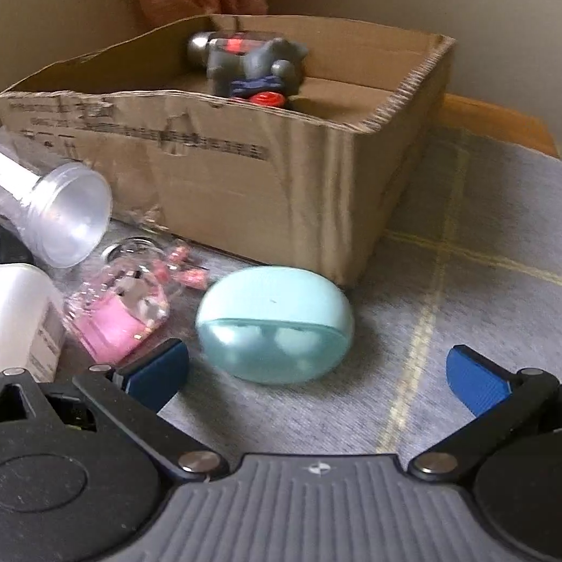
<question>Test: the mint green case width greater than 13 centimeters? True or false?</question>
<answer>false</answer>
<question>When you look at this picture and think about how far things are from the camera, which would you say is nearer, the grey blanket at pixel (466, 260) or the mint green case?</question>
<answer>the mint green case</answer>
